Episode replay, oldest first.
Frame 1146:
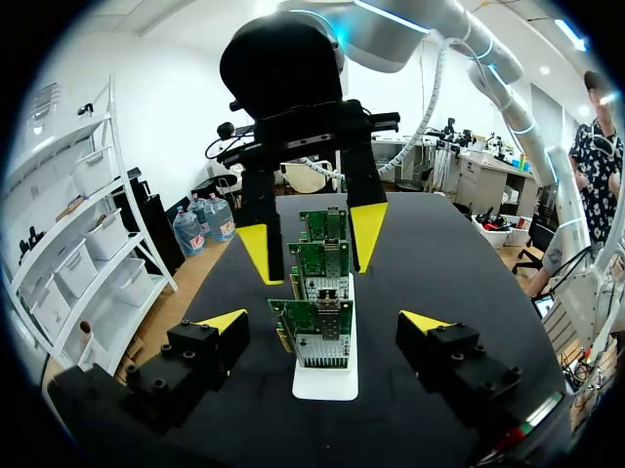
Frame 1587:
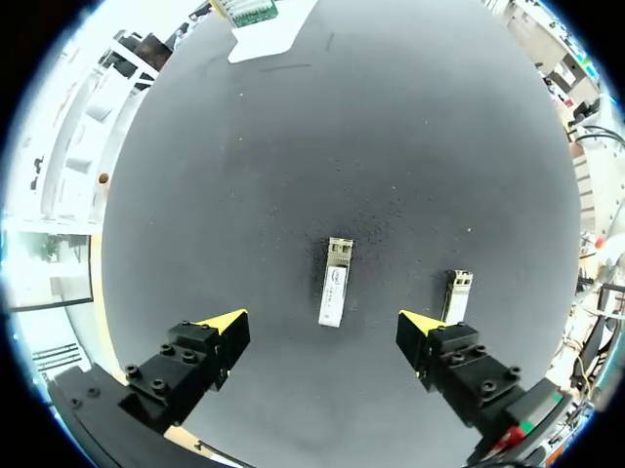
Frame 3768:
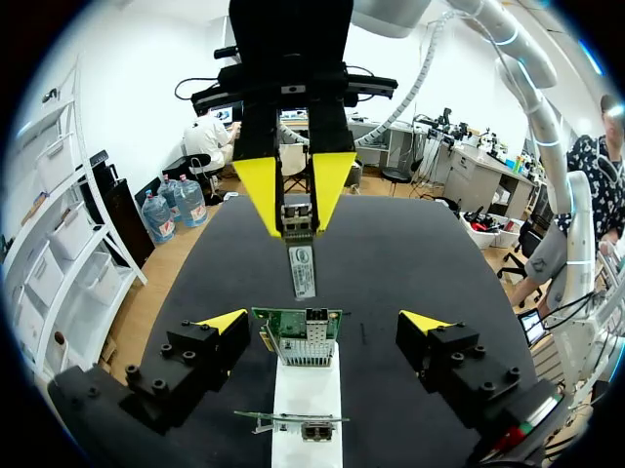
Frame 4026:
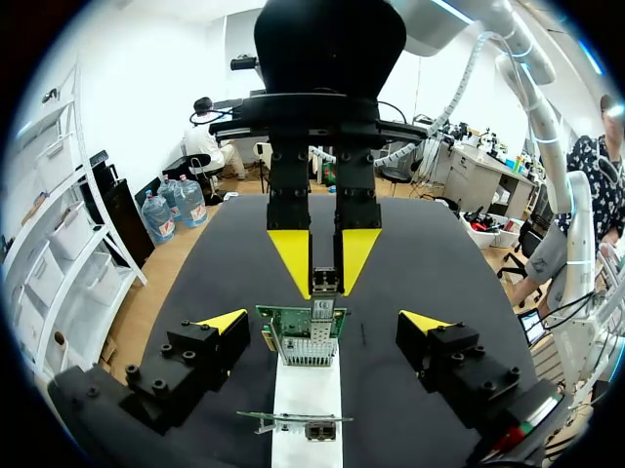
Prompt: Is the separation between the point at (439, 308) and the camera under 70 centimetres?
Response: yes

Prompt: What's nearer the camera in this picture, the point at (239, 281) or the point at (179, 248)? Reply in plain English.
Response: Looking at the point at (239, 281) and the point at (179, 248), the camera sits closer to the point at (239, 281).

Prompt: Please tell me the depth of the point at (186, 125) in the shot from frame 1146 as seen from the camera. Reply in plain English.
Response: The estimated depth of the point at (186, 125) in the shot from frame 1146 from the camera is 184.1 centimetres.

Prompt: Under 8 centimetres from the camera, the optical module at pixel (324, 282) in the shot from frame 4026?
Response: no

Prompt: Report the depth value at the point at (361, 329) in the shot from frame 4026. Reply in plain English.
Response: The point at (361, 329) in the shot from frame 4026 has a depth from the camera of 27.8 centimetres.

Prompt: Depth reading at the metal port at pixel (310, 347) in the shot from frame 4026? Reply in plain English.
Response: Measured from the camera, the metal port at pixel (310, 347) in the shot from frame 4026 is 17.2 centimetres away.

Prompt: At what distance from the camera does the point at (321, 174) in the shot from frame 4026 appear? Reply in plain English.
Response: The point at (321, 174) in the shot from frame 4026 appears at a camera distance of 229.0 centimetres.

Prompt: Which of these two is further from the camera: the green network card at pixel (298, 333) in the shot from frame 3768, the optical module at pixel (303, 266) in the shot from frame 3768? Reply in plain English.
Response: In terms of distance to the camera, between the green network card at pixel (298, 333) in the shot from frame 3768 and the optical module at pixel (303, 266) in the shot from frame 3768 the larger belongs to the green network card.

